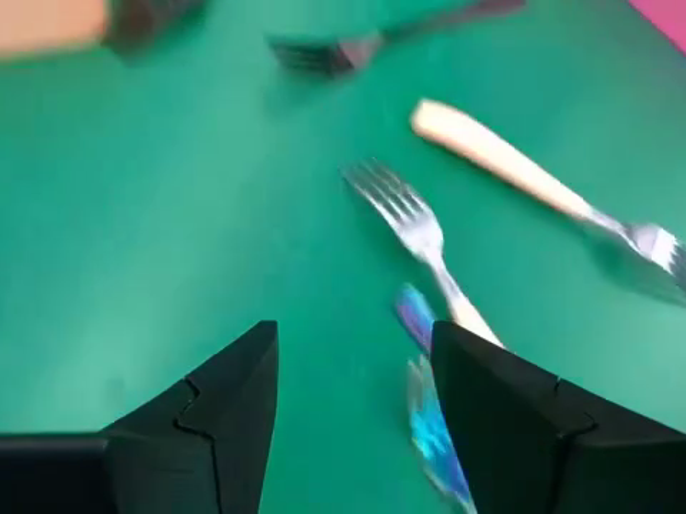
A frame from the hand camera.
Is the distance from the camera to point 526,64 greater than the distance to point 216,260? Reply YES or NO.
YES

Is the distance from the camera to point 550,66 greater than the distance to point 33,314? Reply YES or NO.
YES

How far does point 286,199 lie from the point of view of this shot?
0.236 meters

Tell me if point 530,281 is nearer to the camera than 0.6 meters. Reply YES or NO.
YES

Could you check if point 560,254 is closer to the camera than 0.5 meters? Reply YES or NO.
YES

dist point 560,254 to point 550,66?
0.134 meters

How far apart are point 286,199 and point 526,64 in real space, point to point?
0.191 meters

